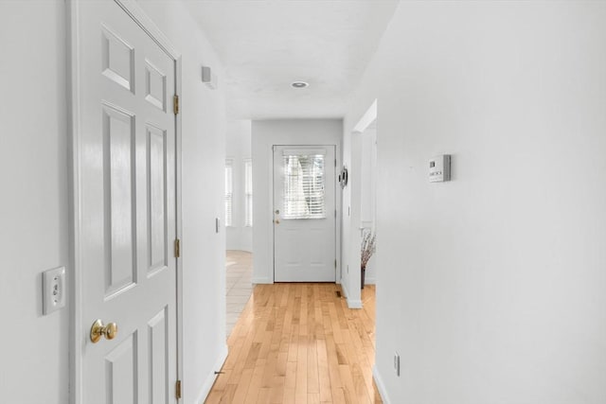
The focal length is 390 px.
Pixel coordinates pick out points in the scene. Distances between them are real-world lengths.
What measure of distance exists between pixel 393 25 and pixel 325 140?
351 centimetres

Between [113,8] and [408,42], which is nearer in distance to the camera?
[113,8]

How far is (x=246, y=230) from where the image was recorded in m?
9.64

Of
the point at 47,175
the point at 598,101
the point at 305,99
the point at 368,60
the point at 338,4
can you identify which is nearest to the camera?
the point at 598,101

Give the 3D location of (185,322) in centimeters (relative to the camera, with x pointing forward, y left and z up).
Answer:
(219, 67, -68)

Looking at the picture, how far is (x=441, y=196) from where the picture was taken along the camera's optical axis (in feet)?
4.96

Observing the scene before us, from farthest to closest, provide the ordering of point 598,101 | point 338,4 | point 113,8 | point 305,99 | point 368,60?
point 305,99, point 368,60, point 338,4, point 113,8, point 598,101

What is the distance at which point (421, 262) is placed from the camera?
5.80ft

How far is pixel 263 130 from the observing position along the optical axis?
5.86 meters

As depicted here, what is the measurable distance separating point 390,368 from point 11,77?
2.38 m

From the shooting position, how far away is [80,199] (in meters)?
1.13

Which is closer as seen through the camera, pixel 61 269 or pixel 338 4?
pixel 61 269

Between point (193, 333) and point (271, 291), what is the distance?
10.2ft

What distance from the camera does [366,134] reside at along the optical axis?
19.4 feet

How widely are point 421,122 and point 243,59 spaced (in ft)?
6.05

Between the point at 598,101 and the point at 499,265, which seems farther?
the point at 499,265

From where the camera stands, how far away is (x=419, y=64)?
1.82 metres

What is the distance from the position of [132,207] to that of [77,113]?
0.50 meters

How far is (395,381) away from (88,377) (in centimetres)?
171

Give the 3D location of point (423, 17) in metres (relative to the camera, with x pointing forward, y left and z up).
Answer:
(1.74, -0.54, 0.83)

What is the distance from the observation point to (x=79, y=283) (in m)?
1.12

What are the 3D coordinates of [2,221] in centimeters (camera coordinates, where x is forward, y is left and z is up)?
(86, 67, -4)

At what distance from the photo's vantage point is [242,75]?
3549 mm
